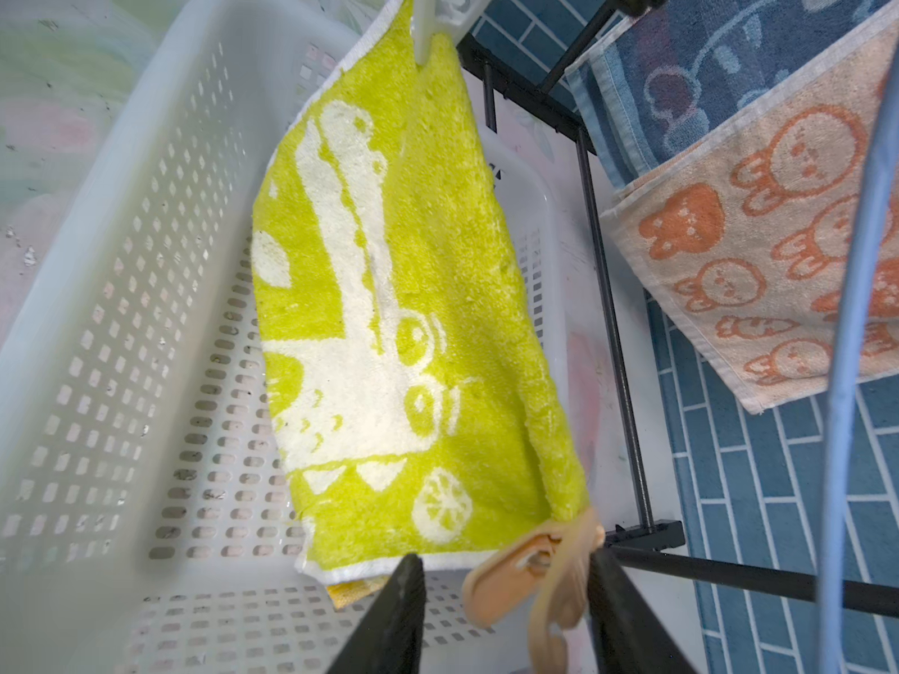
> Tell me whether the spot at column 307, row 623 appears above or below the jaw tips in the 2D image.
Below.
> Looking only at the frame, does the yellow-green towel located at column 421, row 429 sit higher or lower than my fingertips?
Higher.
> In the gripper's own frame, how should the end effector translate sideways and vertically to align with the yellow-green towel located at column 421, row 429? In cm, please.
4.2 cm left and 4.1 cm down.
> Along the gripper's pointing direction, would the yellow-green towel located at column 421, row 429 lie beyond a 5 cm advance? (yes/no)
Yes.
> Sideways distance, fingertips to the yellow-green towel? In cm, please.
4.2 cm left.
